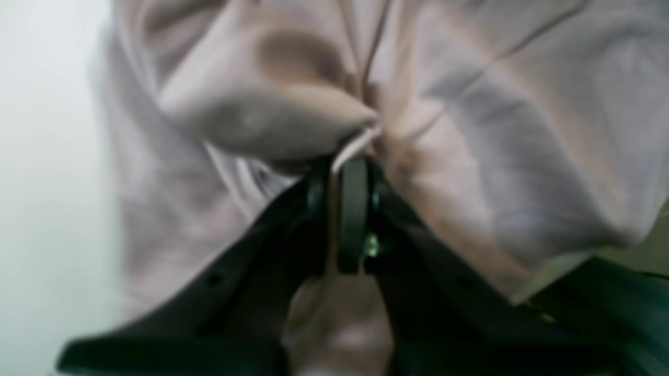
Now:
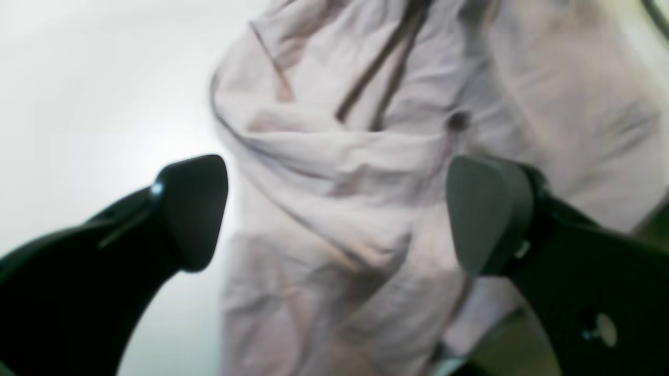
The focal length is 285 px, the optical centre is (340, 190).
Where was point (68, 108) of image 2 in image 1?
out of view
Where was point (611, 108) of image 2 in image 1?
out of view
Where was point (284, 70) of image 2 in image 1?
out of view
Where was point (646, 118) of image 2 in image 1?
out of view
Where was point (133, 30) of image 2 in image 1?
out of view
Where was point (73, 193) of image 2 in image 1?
out of view
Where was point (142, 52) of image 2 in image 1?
out of view
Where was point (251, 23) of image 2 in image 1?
out of view
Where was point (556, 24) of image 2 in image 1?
out of view
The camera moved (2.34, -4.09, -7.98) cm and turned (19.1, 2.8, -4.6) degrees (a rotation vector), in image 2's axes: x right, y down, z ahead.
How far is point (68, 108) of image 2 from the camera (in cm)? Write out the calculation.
In image 1: out of view, so can't triangulate
Estimated depth ≈ 22.8 cm
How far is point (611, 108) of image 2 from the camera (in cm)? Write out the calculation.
In image 1: out of view, so can't triangulate
Estimated depth ≈ 23.6 cm
